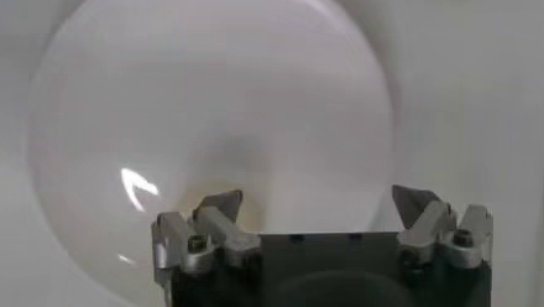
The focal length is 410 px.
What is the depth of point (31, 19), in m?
0.35
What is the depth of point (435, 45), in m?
0.42
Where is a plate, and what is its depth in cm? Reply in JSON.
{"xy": [208, 86], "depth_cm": 37.3}
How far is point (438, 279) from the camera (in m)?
0.14
